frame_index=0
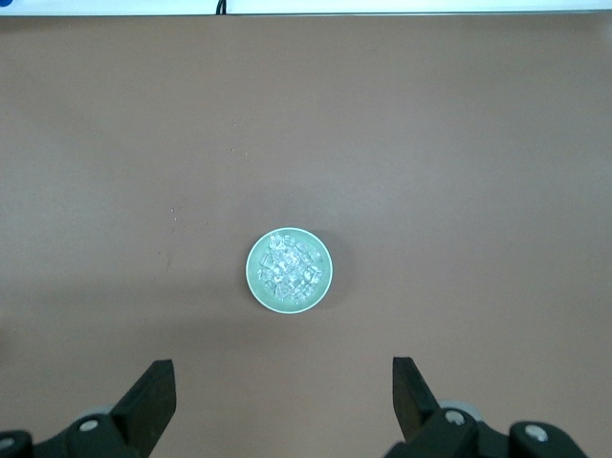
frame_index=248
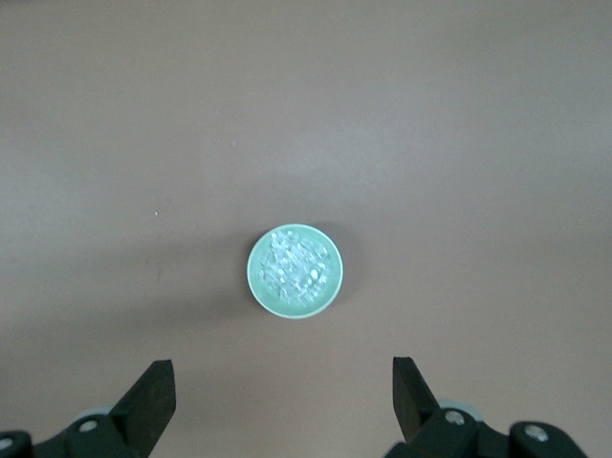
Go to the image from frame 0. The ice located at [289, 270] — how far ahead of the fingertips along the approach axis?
roughly 0.440 metres
